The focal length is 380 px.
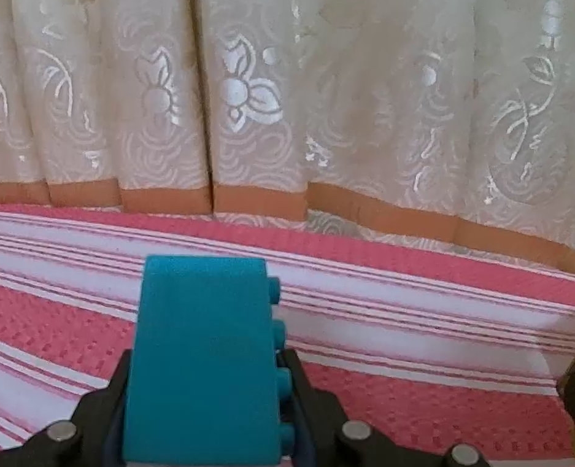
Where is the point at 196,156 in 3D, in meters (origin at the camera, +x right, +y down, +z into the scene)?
(-0.081, -0.071, 0.328)

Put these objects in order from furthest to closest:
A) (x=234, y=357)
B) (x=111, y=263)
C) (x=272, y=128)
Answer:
(x=272, y=128) > (x=111, y=263) > (x=234, y=357)

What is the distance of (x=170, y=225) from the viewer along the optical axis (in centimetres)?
34.4

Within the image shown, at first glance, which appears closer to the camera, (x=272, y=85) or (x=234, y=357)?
(x=234, y=357)

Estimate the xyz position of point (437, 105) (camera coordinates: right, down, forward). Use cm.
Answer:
(13.2, -10.8, 29.0)

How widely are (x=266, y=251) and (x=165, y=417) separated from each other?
9.70 inches

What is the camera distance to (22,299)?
222 millimetres

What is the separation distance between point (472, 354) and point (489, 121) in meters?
0.21

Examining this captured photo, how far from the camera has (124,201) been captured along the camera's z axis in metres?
0.36

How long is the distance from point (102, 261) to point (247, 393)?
24.3 centimetres

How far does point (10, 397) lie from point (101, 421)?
143 millimetres

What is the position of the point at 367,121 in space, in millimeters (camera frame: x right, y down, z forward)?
(74, -99, 321)

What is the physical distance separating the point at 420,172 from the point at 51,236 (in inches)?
13.72

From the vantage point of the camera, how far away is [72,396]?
16.2 centimetres

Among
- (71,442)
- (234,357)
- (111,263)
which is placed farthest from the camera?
(111,263)

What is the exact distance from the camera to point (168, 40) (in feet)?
0.88

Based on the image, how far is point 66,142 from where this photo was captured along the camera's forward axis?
329 mm

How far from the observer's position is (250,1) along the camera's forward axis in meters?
0.25

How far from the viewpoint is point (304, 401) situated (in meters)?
0.09

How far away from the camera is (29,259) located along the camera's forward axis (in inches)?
10.51

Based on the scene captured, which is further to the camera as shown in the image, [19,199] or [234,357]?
[19,199]

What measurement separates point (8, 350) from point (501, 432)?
0.31 meters

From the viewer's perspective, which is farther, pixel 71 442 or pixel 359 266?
pixel 359 266
